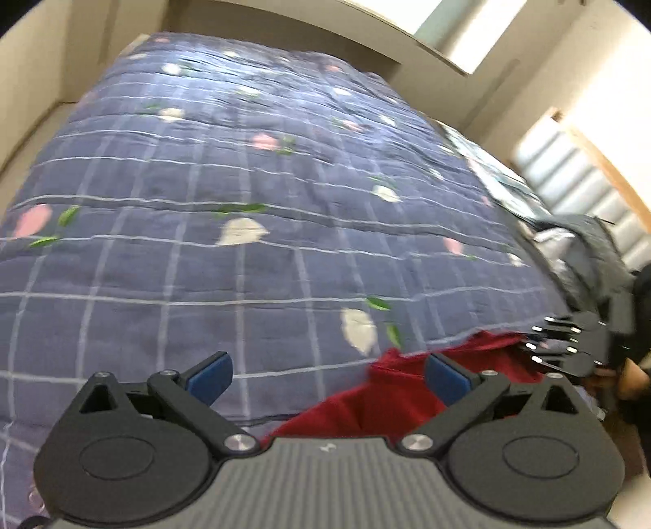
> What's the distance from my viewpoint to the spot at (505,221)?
34 inches
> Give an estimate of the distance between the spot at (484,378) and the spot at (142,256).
11 inches
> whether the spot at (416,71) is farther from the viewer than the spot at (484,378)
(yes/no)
yes
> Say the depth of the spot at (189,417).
3 inches
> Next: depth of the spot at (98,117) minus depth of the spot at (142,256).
3 inches
